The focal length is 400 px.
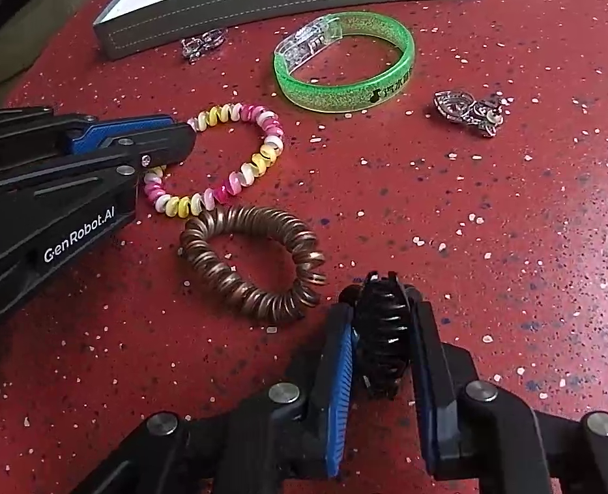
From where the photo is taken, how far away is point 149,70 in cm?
25.3

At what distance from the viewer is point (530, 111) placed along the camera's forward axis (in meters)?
0.162

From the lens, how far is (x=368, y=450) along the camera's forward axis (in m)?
0.116

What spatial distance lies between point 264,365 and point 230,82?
162 millimetres

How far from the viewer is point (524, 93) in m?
0.167

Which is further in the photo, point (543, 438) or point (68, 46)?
point (68, 46)

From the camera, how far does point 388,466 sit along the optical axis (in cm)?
11.2

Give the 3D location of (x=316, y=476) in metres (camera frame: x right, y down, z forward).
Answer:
(0.001, 0.041, 0.064)

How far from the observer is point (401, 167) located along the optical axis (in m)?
0.163

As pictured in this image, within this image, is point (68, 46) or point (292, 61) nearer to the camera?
point (292, 61)

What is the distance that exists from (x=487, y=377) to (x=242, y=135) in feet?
0.506

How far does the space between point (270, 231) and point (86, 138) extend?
95mm

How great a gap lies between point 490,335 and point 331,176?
91 mm

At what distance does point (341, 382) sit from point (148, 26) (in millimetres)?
282

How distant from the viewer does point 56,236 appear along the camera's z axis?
10.0cm

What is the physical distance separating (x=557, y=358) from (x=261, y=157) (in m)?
0.144

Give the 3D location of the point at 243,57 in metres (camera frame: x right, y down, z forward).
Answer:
(-0.042, -0.116, 0.230)

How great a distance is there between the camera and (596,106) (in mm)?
153

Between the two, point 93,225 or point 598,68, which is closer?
point 93,225

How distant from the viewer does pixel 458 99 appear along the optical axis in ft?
0.550

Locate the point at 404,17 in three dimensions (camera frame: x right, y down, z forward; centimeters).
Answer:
(5.9, -14.5, 21.7)

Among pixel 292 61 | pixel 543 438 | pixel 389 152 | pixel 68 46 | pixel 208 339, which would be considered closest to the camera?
pixel 543 438

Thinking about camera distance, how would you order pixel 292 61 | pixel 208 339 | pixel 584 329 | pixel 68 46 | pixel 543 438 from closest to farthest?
pixel 543 438 < pixel 584 329 < pixel 208 339 < pixel 292 61 < pixel 68 46
